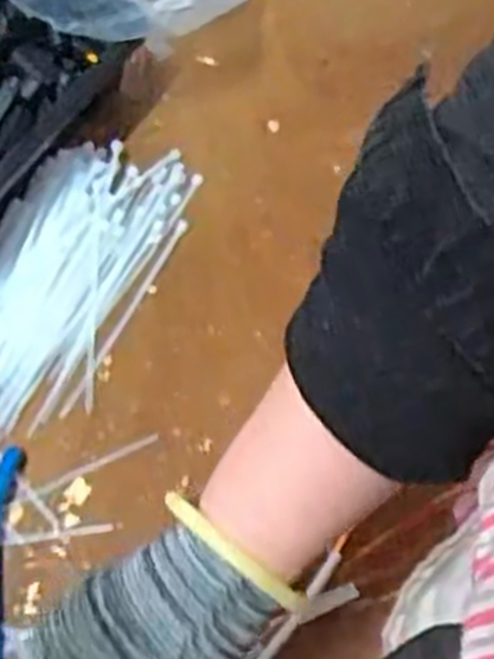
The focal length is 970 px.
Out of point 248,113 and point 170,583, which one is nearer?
point 170,583

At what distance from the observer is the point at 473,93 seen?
1.065 ft

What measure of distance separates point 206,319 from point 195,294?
17 millimetres

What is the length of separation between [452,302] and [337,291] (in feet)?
0.146

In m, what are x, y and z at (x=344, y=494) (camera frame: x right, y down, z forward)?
(0.034, 0.058, 0.368)

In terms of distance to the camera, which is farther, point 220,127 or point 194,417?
point 220,127

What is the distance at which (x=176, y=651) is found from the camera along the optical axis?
366 millimetres

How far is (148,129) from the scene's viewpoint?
2.075 ft

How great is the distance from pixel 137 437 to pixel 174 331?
2.72 inches

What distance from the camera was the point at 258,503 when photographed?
37.0 centimetres

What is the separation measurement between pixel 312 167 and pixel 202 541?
0.334m

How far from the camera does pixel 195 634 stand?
0.366m

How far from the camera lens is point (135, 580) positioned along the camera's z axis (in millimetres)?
378

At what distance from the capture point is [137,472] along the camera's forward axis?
1.738 ft

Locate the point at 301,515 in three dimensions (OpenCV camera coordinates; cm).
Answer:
(1.9, 6.6, 36.7)

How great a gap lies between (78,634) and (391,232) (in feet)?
0.616

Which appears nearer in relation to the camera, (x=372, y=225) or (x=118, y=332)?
(x=372, y=225)

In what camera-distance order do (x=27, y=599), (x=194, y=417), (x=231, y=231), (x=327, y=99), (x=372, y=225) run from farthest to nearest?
(x=327, y=99) > (x=231, y=231) > (x=194, y=417) > (x=27, y=599) > (x=372, y=225)

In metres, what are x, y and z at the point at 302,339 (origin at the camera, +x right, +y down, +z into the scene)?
(0.020, 0.003, 0.366)

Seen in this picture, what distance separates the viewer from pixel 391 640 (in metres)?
0.444

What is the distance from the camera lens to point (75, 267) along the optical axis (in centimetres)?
57.0

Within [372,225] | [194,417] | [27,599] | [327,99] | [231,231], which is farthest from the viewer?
[327,99]
